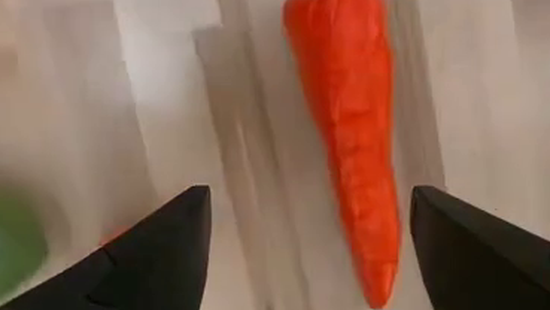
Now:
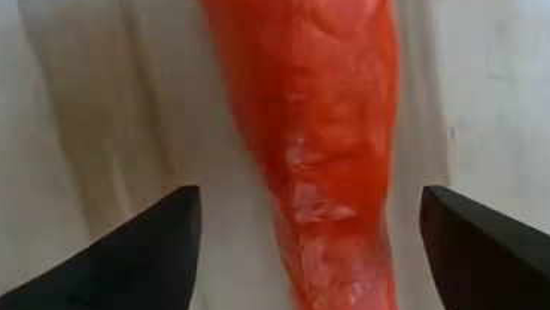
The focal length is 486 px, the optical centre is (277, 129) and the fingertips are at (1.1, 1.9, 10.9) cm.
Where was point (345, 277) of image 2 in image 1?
[369, 204]
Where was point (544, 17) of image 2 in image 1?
[500, 38]
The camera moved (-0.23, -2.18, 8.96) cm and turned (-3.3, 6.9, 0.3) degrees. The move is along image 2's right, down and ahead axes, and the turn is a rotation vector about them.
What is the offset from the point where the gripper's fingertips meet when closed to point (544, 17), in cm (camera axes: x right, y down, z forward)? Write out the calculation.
In image 1: (500, 38)
Lens distortion: small
With the camera's turn undone = (500, 38) rotated by (3.3, -6.9, -0.3) degrees = (434, 13)
Disparity in x = 434 - 544 = -110 px
Pixels from centre = 434 - 277 = 157 px
Depth = (focal length × move right - pixels from centre × move ahead) / disparity = (486 × (-0.23) - 157 × 8.96) / (-110) = (-111.78 - 1406.72) / (-110) = -1518.5 / (-110) = 13.8 cm
Right of the camera = (x - centre x) × depth / focal length = (544 - 277) × 13.8 / 486 = 7.6 cm
Down from the camera = (y - centre y) × depth / focal length = (17 - 129) × 13.8 / 486 = -3.2 cm
Offset = (right, down, depth) - fingertips = (7.6, -3.2, 13.8) - (1.1, 1.9, 10.9) = (6.5, -5.1, 2.9) cm
Between the fingers? no
